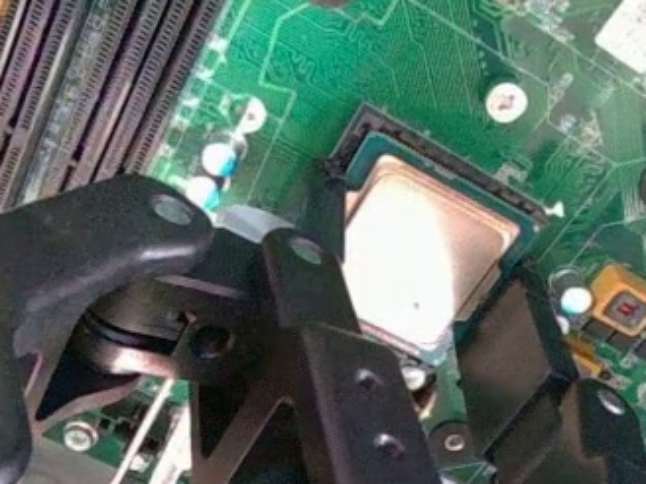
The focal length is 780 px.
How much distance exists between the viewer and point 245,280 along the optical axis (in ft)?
0.36

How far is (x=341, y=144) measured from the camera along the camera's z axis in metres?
0.15

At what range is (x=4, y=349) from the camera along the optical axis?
0.242 ft

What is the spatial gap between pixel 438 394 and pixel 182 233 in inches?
3.48

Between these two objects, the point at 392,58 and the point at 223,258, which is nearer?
the point at 223,258

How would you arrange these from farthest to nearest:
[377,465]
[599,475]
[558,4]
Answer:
[558,4]
[599,475]
[377,465]

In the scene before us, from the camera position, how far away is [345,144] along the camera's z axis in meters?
0.15

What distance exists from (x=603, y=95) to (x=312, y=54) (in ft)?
0.17

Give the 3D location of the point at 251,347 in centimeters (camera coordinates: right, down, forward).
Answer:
(-1.0, 1.5, 10.8)

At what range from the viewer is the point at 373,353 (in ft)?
0.30

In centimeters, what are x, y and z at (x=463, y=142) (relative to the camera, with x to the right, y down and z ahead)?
(2.7, -1.9, 14.7)

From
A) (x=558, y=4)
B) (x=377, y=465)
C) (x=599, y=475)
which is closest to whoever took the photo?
(x=377, y=465)

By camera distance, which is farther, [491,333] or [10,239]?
[491,333]

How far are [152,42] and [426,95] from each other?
0.05m

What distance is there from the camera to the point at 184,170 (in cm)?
15.4

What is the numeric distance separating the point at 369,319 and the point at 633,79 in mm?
66

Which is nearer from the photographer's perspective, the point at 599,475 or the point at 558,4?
the point at 599,475

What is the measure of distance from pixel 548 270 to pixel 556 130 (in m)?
0.03

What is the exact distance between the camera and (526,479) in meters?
0.12

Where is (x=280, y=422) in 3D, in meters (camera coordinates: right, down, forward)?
(-0.005, 0.021, 0.091)

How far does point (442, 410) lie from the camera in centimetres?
17.5

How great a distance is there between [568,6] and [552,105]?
17 mm

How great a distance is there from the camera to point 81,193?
4.00 inches
